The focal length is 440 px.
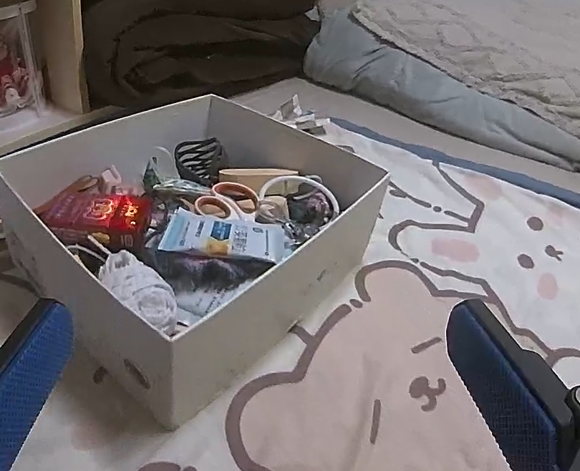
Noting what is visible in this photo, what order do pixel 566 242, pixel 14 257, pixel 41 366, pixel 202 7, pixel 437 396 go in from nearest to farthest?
pixel 41 366, pixel 437 396, pixel 14 257, pixel 566 242, pixel 202 7

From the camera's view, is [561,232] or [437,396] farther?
[561,232]

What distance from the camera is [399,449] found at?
0.293 metres

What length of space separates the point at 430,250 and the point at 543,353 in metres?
0.190

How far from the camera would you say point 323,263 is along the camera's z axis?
38.1 cm

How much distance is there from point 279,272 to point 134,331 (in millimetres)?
108

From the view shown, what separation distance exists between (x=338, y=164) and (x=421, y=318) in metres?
0.189

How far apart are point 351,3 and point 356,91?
228mm

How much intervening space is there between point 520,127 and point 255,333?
760mm

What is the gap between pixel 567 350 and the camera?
0.374 metres

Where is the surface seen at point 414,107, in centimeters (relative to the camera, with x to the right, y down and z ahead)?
(27.4, -27.2, 90.3)

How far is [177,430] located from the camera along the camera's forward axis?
293 mm

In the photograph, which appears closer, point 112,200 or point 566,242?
point 112,200

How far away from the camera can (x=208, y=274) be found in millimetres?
334

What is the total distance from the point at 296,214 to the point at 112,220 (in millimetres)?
186

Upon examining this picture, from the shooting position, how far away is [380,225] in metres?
0.553

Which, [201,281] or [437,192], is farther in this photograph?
[437,192]

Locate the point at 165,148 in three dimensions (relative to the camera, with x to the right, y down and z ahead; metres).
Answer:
(-0.153, -0.105, 0.519)

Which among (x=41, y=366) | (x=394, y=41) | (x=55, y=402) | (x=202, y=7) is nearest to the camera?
(x=41, y=366)

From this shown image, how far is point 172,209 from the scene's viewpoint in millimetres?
397

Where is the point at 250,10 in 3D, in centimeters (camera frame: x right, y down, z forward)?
(-7.6, -45.3, 80.9)

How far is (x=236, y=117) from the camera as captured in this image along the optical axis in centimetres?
53.6

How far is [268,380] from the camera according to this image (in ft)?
1.116
